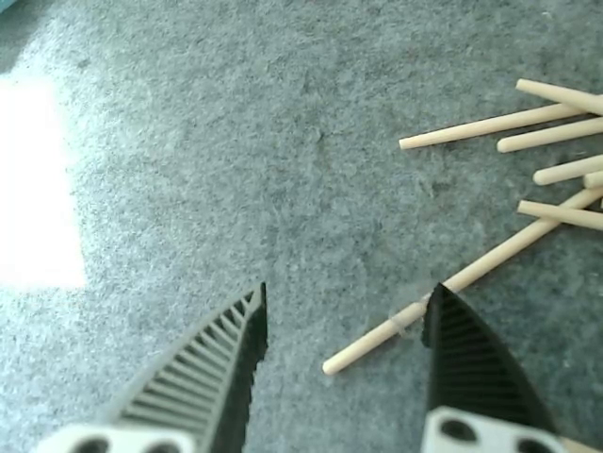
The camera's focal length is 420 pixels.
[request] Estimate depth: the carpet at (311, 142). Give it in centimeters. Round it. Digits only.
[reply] 20
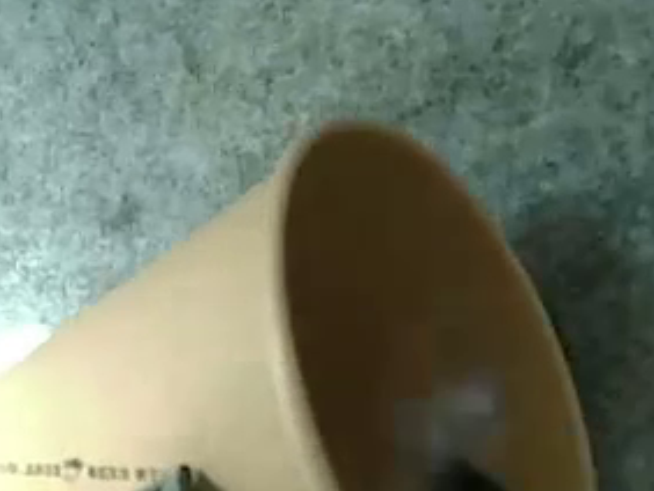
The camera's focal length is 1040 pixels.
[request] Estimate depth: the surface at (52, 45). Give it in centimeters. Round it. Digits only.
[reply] 21
